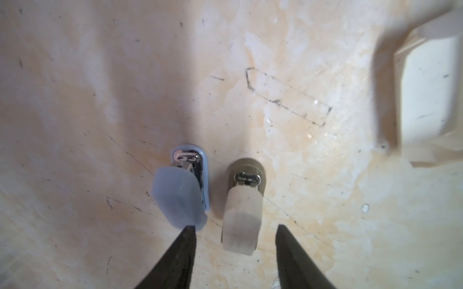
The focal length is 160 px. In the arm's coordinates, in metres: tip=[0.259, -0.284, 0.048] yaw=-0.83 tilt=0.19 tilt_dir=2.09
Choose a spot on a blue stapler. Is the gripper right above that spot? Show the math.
Blue stapler: pixel (179, 190)
Where the gripper would land: (234, 233)
Gap right in the image ≈ -0.032 m
Gap up in the image ≈ 0.023 m
Image right, in the arm's axes = (cos(yaw), sin(yaw)) = (cos(-0.83), sin(-0.83)) = (0.675, -0.738)
Image up, in the arm's axes = (-sin(yaw), cos(yaw)) = (0.738, 0.675)
Move = gap right × image right + gap up × image up = -0.032 × (0.675, -0.738) + 0.023 × (0.738, 0.675) = (-0.005, 0.039) m
New position = tip + move = (0.259, -0.284) + (-0.005, 0.039) = (0.254, -0.245) m
Length of the move = √((-0.005)² + 0.039²) = 0.039 m
Lined up (within 0.02 m)? 0.039 ≥ 0.02, so no
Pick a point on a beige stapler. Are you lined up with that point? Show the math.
Beige stapler: pixel (241, 205)
Where the gripper would land: (234, 233)
Gap right in the image ≈ 0.004 m
Gap up in the image ≈ 0.019 m
Image right, in the arm's axes = (cos(yaw), sin(yaw)) = (cos(-0.83), sin(-0.83)) = (0.675, -0.738)
Image up, in the arm's axes = (-sin(yaw), cos(yaw)) = (0.738, 0.675)
Move = gap right × image right + gap up × image up = 0.004 × (0.675, -0.738) + 0.019 × (0.738, 0.675) = (0.017, 0.010) m
New position = tip + move = (0.259, -0.284) + (0.017, 0.010) = (0.276, -0.274) m
Length of the move = √(0.017² + 0.010²) = 0.01972 m
Lined up (within 0.02 m)? 0.01972 < 0.02, so yes
